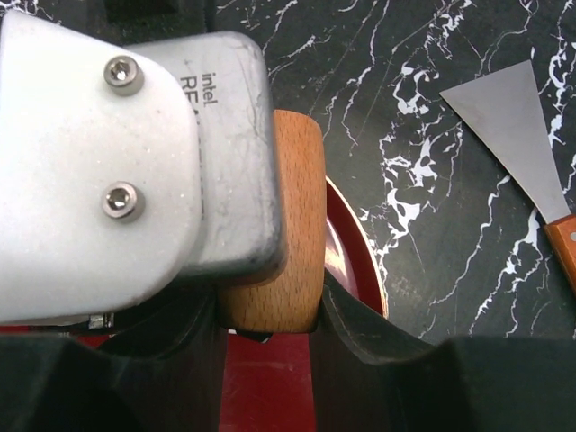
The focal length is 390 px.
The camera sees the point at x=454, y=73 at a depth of 31.5 centimetres.
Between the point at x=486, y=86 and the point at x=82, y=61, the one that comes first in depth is the point at x=82, y=61.
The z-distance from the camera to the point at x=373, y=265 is 26.2 centimetres.
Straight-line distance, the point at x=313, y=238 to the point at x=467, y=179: 23.7 centimetres.
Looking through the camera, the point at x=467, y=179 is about 30.4 centimetres away.
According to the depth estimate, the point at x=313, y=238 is 11.0 centimetres from the camera.
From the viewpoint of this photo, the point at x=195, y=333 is 8.0 centimetres away.
